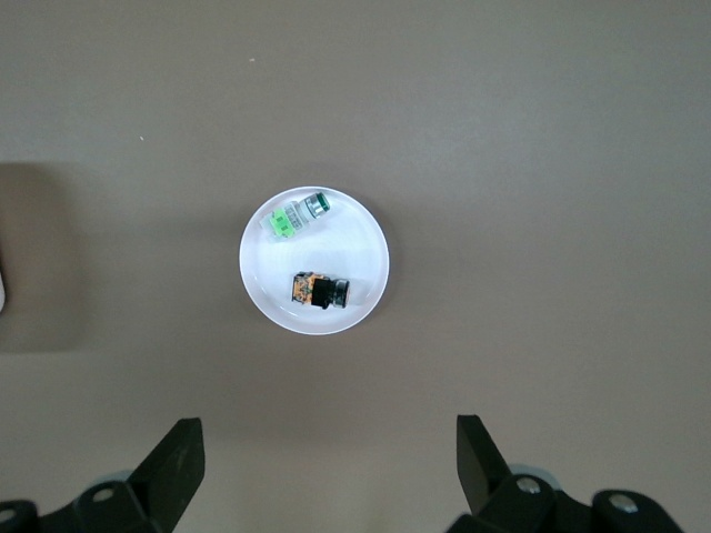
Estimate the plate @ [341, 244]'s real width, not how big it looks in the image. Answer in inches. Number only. 7
